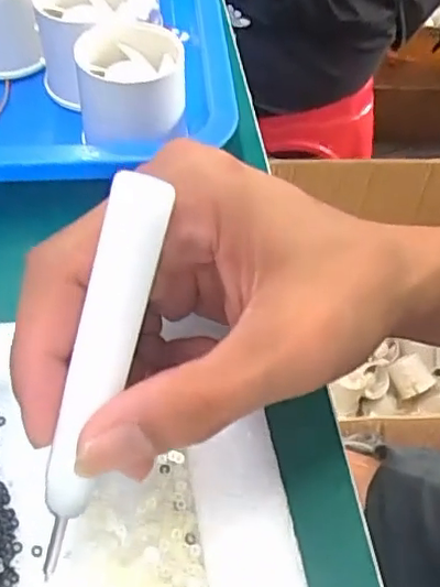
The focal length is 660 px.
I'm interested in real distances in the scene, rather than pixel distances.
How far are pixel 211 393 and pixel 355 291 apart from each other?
5.5cm

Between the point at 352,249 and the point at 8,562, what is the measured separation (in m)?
0.146

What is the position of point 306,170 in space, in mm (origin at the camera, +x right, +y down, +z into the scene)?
(106, -150, 821)

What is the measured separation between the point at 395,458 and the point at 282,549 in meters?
0.313

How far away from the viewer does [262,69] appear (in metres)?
0.789

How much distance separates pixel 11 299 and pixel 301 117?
2.082 ft

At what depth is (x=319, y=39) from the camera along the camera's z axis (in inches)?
30.89

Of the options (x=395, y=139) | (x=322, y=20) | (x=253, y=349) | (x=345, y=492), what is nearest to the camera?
(x=253, y=349)

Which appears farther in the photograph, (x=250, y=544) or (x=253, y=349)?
(x=250, y=544)

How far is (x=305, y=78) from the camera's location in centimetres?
81.8

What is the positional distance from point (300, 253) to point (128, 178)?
5.4 centimetres

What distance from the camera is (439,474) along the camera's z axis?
0.467 m

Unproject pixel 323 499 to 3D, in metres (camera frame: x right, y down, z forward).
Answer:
(0.039, 0.077, 0.243)

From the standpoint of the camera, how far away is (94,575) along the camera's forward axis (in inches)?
7.99

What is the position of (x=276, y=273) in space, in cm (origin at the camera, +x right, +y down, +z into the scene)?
(1.6, -0.5, 18.5)

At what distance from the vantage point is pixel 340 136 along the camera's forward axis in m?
0.929

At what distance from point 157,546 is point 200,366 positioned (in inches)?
3.00

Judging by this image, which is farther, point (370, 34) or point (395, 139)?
point (395, 139)

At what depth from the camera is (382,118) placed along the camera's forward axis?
156.5 centimetres

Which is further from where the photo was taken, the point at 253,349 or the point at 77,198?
the point at 77,198

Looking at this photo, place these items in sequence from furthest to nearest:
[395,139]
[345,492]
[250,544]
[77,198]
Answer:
1. [395,139]
2. [77,198]
3. [345,492]
4. [250,544]

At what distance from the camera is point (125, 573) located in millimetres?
204

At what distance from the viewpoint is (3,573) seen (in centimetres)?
20.1
